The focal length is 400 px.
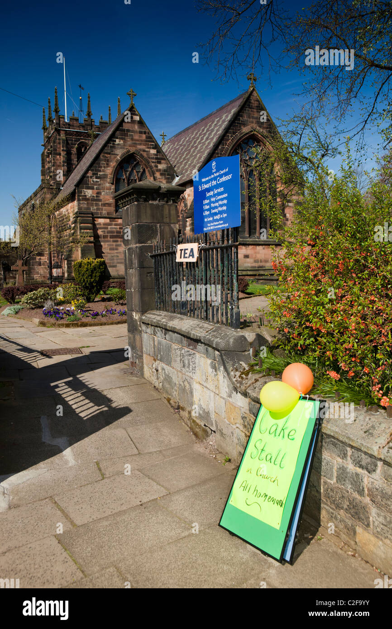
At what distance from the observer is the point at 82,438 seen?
490 centimetres

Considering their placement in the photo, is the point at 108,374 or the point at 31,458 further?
the point at 108,374

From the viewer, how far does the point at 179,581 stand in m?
2.62

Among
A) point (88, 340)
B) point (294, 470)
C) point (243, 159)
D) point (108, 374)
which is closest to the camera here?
point (294, 470)

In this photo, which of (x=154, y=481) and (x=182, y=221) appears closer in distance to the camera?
(x=154, y=481)

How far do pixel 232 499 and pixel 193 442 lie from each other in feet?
5.42

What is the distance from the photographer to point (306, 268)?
388 cm

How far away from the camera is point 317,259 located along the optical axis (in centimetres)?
377

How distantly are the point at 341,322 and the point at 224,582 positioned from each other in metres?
2.09

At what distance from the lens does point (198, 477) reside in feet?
13.1

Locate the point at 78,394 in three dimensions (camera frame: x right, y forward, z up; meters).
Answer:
(-1.88, 6.45, -1.28)

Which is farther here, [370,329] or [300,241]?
[300,241]

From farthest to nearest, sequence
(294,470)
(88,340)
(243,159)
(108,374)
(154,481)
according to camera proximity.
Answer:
(243,159), (88,340), (108,374), (154,481), (294,470)

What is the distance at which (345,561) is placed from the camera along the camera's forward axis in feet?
9.09

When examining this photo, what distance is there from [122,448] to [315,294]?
2.79 meters

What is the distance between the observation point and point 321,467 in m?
3.01

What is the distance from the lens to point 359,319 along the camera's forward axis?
3133 millimetres

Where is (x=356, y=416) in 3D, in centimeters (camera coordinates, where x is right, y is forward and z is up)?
(113, 284, -72)

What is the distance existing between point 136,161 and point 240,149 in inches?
230

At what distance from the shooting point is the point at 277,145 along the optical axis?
51.5 feet

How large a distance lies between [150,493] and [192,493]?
388mm

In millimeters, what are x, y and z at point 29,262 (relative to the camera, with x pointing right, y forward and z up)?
(-12035, 29047, 3782)

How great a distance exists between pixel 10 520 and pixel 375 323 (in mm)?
3383
